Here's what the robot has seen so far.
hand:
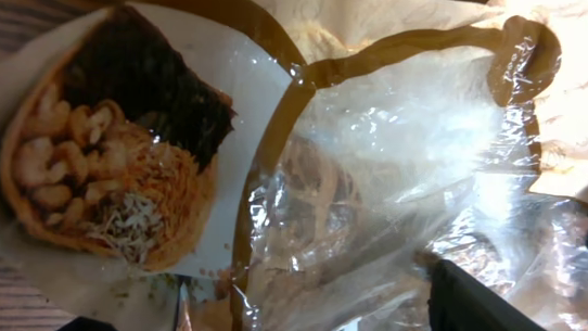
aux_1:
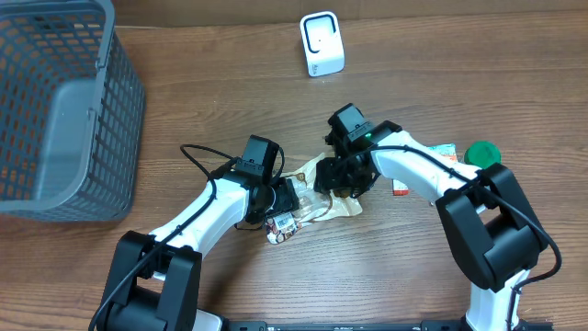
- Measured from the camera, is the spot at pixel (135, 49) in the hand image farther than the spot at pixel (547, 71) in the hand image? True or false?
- false
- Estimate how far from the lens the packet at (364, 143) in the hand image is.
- In camera coordinates, the packet at (364, 143) in the hand image has a depth of 88 mm.
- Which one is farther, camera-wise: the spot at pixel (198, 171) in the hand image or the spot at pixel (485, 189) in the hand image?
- Ranking the spot at pixel (198, 171) in the hand image and the spot at pixel (485, 189) in the hand image by depth, the farther comes out as the spot at pixel (485, 189) in the hand image.
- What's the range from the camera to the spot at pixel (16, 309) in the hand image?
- Relative to the camera, the spot at pixel (16, 309) in the hand image sits at a depth of 93 mm.
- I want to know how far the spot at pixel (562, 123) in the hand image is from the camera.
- The spot at pixel (562, 123) in the hand image lies at roughly 100 mm from the camera.
